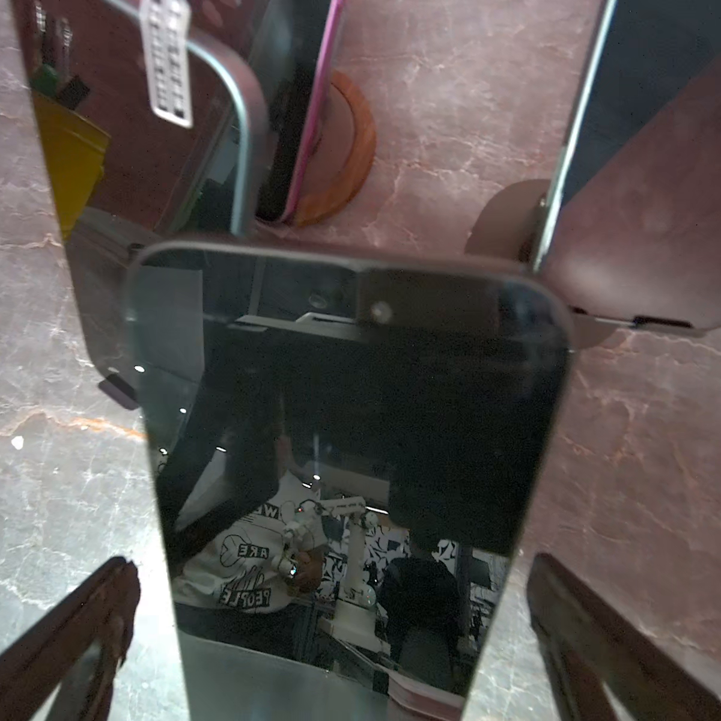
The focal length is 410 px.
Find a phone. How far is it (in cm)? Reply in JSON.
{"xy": [348, 392], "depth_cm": 6.6}
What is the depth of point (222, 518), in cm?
8.3
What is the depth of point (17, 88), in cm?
26.1
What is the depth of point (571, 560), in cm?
18.2
